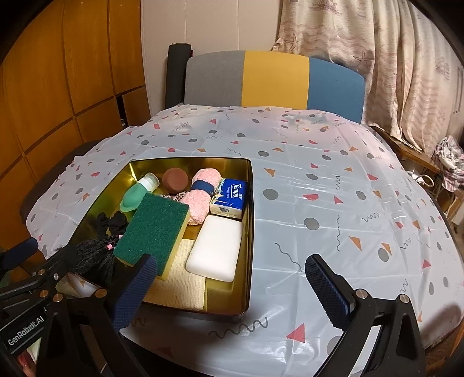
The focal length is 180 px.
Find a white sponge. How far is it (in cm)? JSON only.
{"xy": [213, 257], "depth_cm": 20.7}
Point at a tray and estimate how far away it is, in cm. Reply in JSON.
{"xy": [224, 299], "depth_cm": 19.6}
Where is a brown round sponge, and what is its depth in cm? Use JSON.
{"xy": [174, 179], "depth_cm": 29.4}
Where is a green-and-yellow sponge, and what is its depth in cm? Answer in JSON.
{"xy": [155, 230], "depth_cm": 20.2}
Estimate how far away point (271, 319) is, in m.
0.178
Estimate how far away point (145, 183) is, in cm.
30.6
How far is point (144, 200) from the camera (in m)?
0.222
